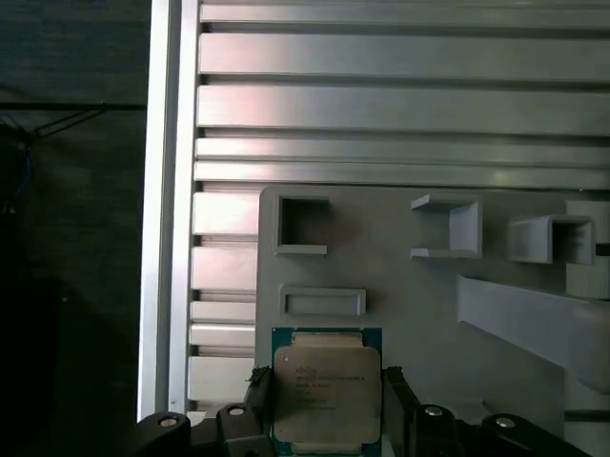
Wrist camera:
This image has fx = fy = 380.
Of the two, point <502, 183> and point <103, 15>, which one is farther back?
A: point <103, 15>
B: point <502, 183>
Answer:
A
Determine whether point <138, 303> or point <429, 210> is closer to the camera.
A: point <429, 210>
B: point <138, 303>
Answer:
A
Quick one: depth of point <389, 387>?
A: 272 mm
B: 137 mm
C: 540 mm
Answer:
B
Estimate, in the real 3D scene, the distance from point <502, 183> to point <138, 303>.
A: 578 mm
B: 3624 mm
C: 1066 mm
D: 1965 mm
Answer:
C
